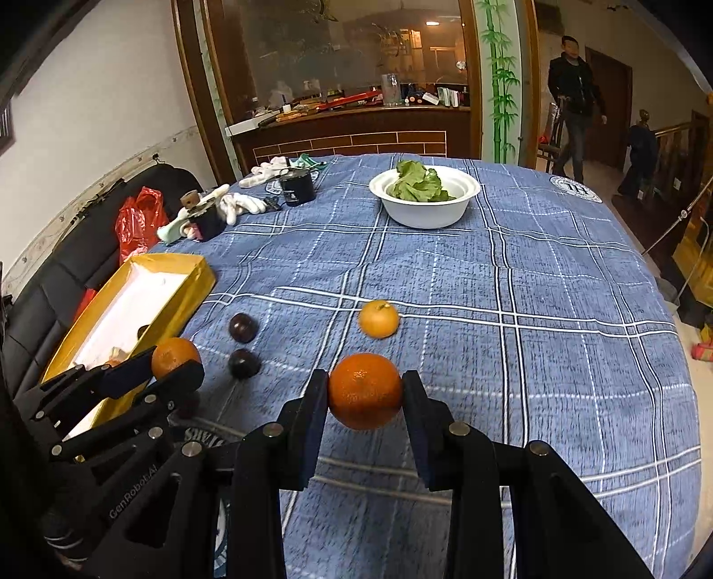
Q1. From this vantage point, how far off is point (x=196, y=386)?
A1. 13.9 cm from the camera.

Q2. Check if point (x=252, y=418) is closer to camera than point (x=356, y=533).
A2. no

Q3. Please estimate how far point (x=371, y=270) lies from point (x=252, y=418).
A3. I'd say 18.6 cm.

Q4. Depth of point (x=298, y=317) from the viewer?
A4. The camera is 26.3 cm from point (x=298, y=317).

Q5. I need the actual distance from point (x=196, y=386) to point (x=358, y=272), not the on-screen one.
A5. Just about 19.7 cm.

Q6. Report the depth value at point (x=358, y=272).
A6. It's about 29.2 cm away.

Q7. What's the z-distance of point (x=175, y=302) from the camera?
A7. The camera is 26.5 cm from point (x=175, y=302).

Q8. Looking at this photo, what's the depth of point (x=371, y=270)?
A8. It's roughly 29.1 cm from the lens.

